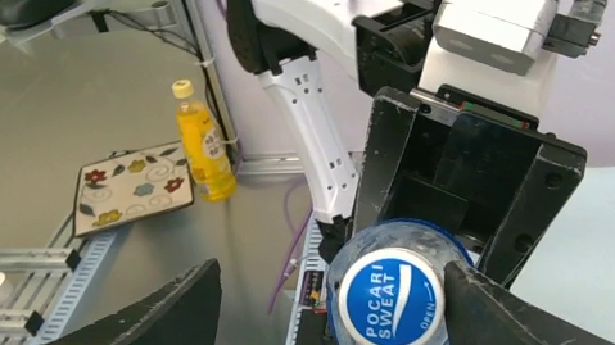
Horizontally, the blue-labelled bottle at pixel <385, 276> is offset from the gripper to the right.
